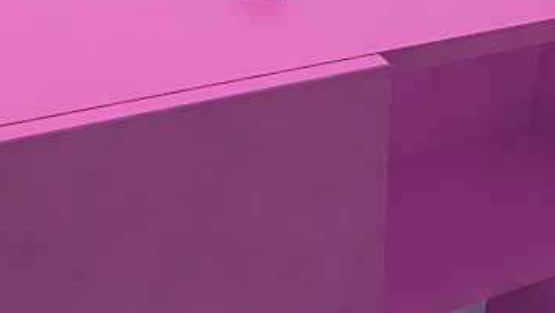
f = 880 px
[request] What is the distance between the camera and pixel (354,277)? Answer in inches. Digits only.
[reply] 20.4
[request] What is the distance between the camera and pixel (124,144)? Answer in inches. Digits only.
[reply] 16.4
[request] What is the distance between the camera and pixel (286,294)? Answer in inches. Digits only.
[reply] 19.8
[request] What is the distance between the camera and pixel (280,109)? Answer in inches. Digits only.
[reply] 17.3
